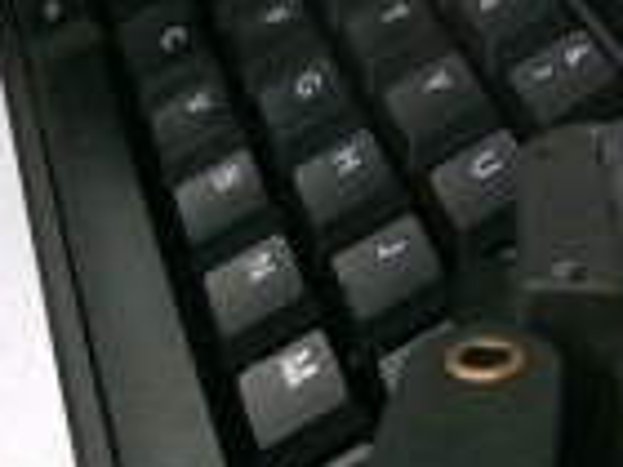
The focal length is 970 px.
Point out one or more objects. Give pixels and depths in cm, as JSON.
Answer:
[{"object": "keys", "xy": [313, 42], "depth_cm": 17.3}]

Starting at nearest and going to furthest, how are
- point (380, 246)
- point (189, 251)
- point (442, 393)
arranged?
1. point (442, 393)
2. point (380, 246)
3. point (189, 251)

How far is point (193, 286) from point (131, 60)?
0.169 ft

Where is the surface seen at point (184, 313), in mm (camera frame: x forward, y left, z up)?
(159, 19, -12)

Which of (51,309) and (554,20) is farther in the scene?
(51,309)

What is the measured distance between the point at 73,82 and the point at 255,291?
6.8 cm

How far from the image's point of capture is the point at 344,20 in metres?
0.174

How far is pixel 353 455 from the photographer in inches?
5.31

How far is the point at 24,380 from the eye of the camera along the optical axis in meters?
0.184

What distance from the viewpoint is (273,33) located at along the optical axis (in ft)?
0.583

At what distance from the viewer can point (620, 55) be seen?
0.146 m

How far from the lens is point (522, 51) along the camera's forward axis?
0.154 m

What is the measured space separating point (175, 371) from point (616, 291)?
94 millimetres

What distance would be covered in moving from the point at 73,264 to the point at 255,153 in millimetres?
36

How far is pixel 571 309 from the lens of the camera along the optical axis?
7.2 centimetres

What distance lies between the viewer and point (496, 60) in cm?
15.4

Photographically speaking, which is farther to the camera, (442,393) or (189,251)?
(189,251)

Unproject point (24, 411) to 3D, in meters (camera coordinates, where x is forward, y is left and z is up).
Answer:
(0.181, 0.048, -0.030)
